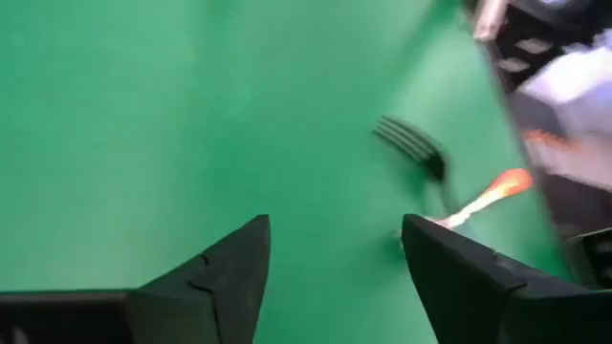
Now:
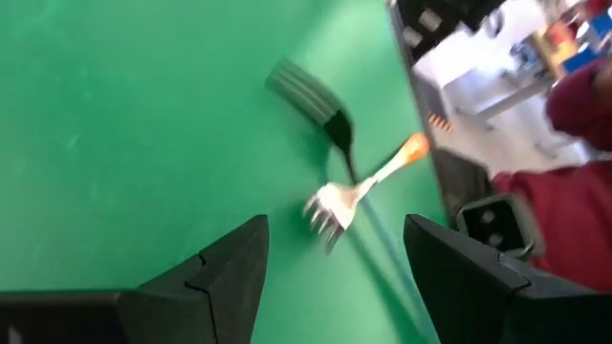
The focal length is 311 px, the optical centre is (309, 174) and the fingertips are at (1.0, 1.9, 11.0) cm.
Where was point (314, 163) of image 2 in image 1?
[412, 195]
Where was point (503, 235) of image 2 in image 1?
out of view
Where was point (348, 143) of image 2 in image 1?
[442, 177]
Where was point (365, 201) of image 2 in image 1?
[467, 228]
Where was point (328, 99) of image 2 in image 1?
[424, 142]
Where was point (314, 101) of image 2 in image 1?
[411, 144]
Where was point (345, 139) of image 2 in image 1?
[440, 173]
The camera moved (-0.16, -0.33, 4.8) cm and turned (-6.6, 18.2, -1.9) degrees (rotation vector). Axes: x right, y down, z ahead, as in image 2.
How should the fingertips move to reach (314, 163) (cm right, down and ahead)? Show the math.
In image 1: (412, 195)
Lens distortion: small
Corrected for the turn = (412, 195) rotated by (6.6, -18.2, 1.9) degrees = (309, 160)
Parallax in x = 309 - 314 = -5 px, too small to triangulate
Estimated depth ≈ 18.6 cm
Right of the camera = (x - centre x) * depth / focal length = (314 - 309) * 18.6 / 311 = 0.3 cm
Down from the camera = (y - centre y) * depth / focal length = (163 - 174) * 18.6 / 311 = -0.7 cm
From the fingertips = (right, down, depth) - fingertips = (0.3, -0.7, 18.6) - (1.0, 1.9, 11.0) = (-0.7, -2.6, 7.6) cm
Between the fingers? no
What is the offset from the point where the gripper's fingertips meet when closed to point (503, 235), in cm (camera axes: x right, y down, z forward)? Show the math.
In image 1: out of view, so can't triangulate
Estimated depth ≈ 22.3 cm
Right of the camera ≈ 14.1 cm
Down from the camera ≈ 4.4 cm
From the fingertips = (right, down, depth) - fingertips = (14.1, 4.4, 22.3) - (1.0, 1.9, 11.0) = (13.1, 2.5, 11.3) cm
Between the fingers? no
